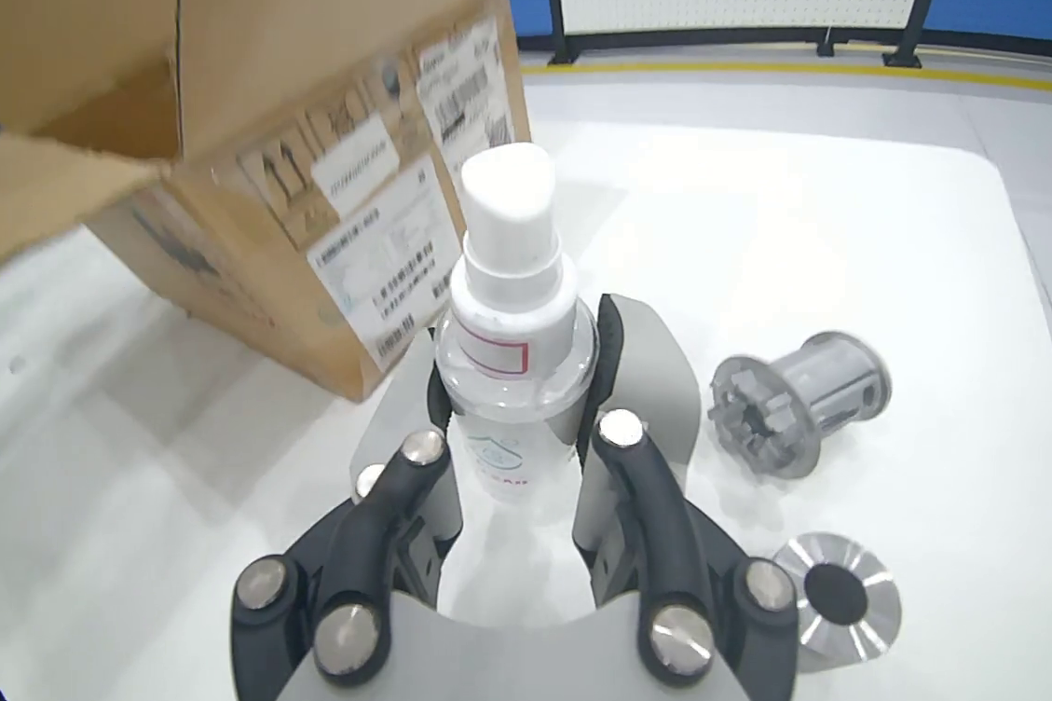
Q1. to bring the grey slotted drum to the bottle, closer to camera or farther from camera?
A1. closer

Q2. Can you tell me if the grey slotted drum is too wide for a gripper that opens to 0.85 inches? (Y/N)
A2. Y

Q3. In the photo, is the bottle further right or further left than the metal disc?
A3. left

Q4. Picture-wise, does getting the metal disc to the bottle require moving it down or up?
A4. up

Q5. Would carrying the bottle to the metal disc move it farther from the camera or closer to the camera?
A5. farther

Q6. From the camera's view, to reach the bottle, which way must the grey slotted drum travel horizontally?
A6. left

